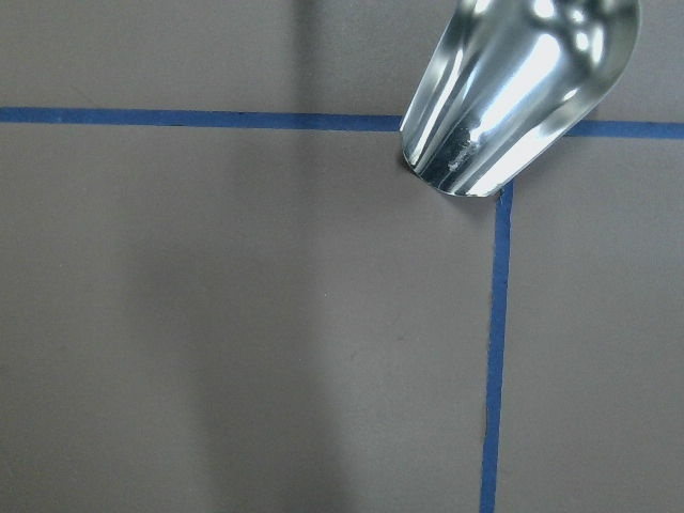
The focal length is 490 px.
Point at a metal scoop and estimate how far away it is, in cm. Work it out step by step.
Pixel: (518, 68)
Endpoints: (437, 48), (584, 116)
Size in pixels = sqrt((584 - 437)^2 + (116 - 48)^2) = 162 px
Actual size: about 9.3 cm
Depth = focal length * actual size / size in pixels = 490 * 9.3 / 162 = 28.1 cm
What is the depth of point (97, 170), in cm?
32.2
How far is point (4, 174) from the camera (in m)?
0.324
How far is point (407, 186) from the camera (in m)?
0.315
